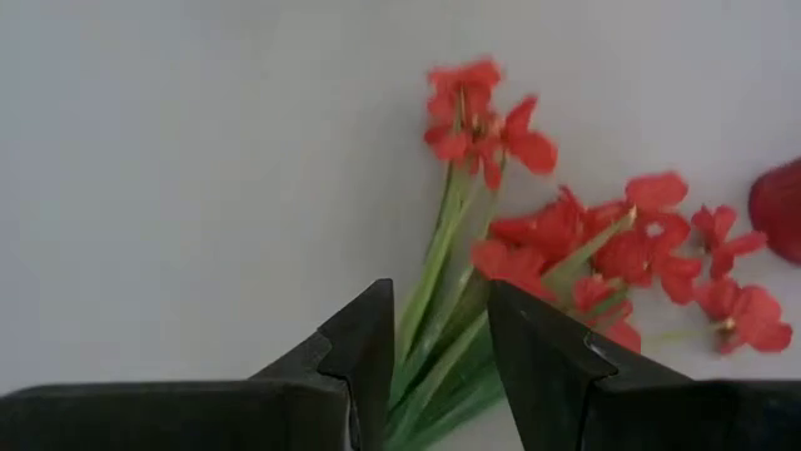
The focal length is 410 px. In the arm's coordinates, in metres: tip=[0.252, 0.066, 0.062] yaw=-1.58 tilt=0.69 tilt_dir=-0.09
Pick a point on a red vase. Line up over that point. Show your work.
Red vase: pixel (774, 202)
Where the gripper would land: (421, 325)
Gap right in the image ≈ 0.173 m
Gap up in the image ≈ 0.058 m
Image right, in the arm's axes = (cos(yaw), sin(yaw)) = (cos(-1.58), sin(-1.58)) = (-0.009, -1.000)
Image up, in the arm's axes = (-sin(yaw), cos(yaw)) = (1.000, -0.009)
Move = gap right × image right + gap up × image up = 0.173 × (-0.009, -1.000) + 0.058 × (1.000, -0.009) = (0.056, -0.174) m
Target = tip + move = (0.252, 0.066) + (0.056, -0.174) = (0.308, -0.108) m
Distance to move = √(0.056² + (-0.174)²) = 0.183 m
Already lined up (within 0.02 m)? 0.183 ≥ 0.02, so no
